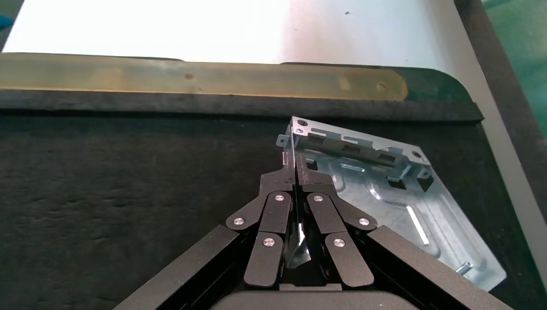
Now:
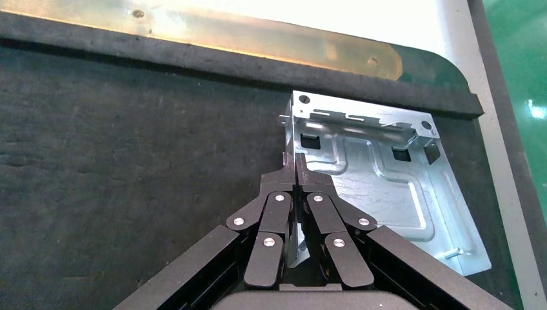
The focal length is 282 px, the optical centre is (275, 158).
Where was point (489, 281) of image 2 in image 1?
[507, 264]
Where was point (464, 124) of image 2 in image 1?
[468, 130]
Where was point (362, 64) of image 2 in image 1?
[372, 90]
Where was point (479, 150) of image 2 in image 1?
[485, 151]
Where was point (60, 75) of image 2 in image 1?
[139, 133]
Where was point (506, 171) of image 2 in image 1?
[514, 166]
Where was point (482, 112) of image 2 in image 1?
[482, 118]
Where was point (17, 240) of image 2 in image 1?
[131, 261]
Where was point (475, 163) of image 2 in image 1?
[483, 163]
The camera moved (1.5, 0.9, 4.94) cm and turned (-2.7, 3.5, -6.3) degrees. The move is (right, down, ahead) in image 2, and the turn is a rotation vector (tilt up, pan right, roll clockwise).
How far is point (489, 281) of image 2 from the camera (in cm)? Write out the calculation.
In image 1: (507, 264)
Lens distortion: small
Without the rotation = (507, 264) rotated by (2.7, -3.5, 6.3) degrees = (465, 267)
Shift in x = 465 - 489 = -24 px
Pixels from centre = 465 - 275 = 190 px
Depth = (focal length * move right - pixels from centre * move ahead) / shift = (282 * 1.5 - 190 * 4.94) / (-24) = (423 - 938.6) / (-24) = -515.6 / (-24) = 21.5 cm
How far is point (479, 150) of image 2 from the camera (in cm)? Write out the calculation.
In image 1: (485, 151)
Lens distortion: small
Without the rotation = (485, 151) rotated by (2.7, -3.5, 6.3) degrees = (460, 160)
Shift in x = 460 - 479 = -19 px
Pixels from centre = 460 - 275 = 185 px
Depth = (focal length * move right - pixels from centre * move ahead) / shift = (282 * 1.5 - 185 * 4.94) / (-19) = (423 - 913.9) / (-19) = -490.9 / (-19) = 25.8 cm
